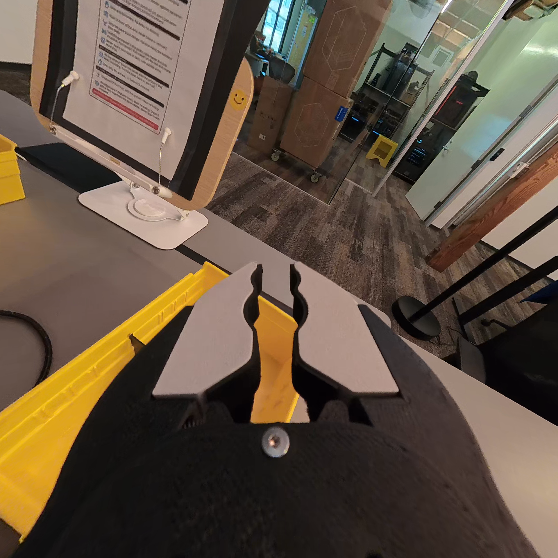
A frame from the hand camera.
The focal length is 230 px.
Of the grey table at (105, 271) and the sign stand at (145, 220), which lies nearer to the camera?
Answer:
The grey table
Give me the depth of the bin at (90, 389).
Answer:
10in
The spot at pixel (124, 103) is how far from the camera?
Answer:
14in
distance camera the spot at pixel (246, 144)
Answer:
125in
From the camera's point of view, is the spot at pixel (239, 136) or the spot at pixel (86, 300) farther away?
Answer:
The spot at pixel (239, 136)
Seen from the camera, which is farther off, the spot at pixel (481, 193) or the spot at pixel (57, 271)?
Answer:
The spot at pixel (481, 193)
